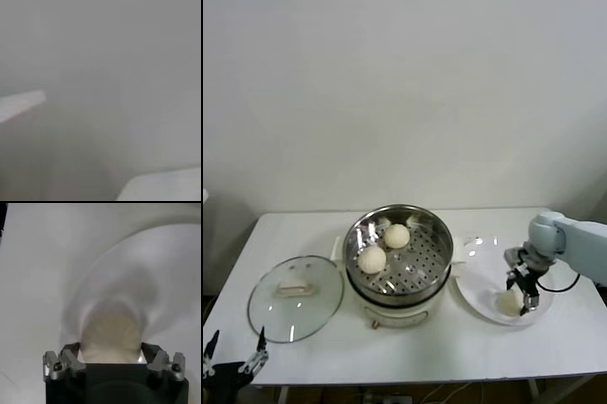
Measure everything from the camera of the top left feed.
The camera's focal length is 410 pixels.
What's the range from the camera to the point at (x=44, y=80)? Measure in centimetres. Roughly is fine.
I'd estimate 83 centimetres.

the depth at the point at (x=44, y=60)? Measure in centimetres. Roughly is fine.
Looks like 82 centimetres.

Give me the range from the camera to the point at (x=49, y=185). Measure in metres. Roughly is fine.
Roughly 0.88 metres from the viewpoint.

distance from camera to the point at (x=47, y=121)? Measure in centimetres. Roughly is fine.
It's about 84 centimetres away.

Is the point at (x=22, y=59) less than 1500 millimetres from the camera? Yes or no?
Yes.

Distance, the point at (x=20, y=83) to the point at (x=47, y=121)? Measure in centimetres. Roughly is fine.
Around 9 centimetres.

